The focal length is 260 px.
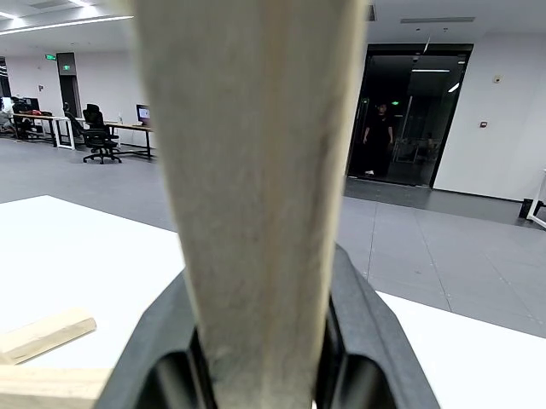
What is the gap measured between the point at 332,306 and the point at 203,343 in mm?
31

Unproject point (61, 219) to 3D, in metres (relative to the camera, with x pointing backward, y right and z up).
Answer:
(-0.572, -0.464, 0.001)

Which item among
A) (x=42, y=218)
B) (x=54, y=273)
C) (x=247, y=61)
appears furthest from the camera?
(x=42, y=218)

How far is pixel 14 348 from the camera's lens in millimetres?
238

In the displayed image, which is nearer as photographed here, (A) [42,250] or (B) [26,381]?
(B) [26,381]

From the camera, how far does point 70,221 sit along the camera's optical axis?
0.56 meters

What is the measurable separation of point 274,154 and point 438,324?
418 mm

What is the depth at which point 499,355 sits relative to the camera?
0.31 metres

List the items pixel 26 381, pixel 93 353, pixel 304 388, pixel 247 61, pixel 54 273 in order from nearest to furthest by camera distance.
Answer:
pixel 247 61 → pixel 304 388 → pixel 26 381 → pixel 93 353 → pixel 54 273

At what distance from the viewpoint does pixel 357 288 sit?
0.07 meters

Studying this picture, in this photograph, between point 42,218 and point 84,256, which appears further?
point 42,218

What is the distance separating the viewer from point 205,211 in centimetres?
4.5

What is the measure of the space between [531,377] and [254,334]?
1.315 ft

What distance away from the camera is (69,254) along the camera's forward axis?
1.425 ft

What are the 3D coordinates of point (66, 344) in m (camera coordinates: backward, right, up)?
(-0.265, -0.212, -0.129)

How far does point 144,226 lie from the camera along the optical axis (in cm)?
57.6

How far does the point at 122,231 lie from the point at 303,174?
0.59 m

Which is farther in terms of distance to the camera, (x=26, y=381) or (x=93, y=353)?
(x=93, y=353)

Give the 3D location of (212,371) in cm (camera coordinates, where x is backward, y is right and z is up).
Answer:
(-6.0, -1.4, -3.5)

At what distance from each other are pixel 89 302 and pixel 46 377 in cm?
25.8

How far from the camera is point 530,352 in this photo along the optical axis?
0.32 m

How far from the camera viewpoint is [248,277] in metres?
0.05

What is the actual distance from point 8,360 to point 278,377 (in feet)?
1.03
